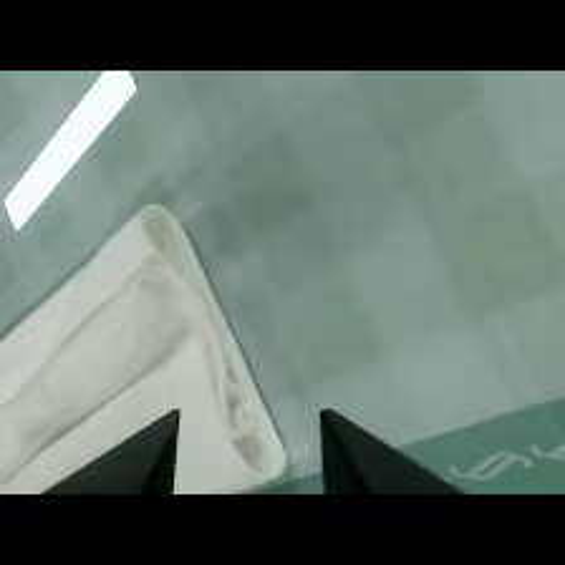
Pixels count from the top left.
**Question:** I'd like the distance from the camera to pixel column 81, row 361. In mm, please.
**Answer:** ~414 millimetres.

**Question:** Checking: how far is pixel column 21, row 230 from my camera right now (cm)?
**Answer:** ~42.5 centimetres.

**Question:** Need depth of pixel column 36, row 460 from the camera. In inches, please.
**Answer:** ~18.7 inches.

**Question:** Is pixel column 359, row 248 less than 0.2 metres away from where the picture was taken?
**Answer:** Nope.

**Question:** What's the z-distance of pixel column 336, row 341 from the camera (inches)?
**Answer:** ~11.2 inches.

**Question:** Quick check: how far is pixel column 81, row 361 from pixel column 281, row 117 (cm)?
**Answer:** ~23.0 centimetres.

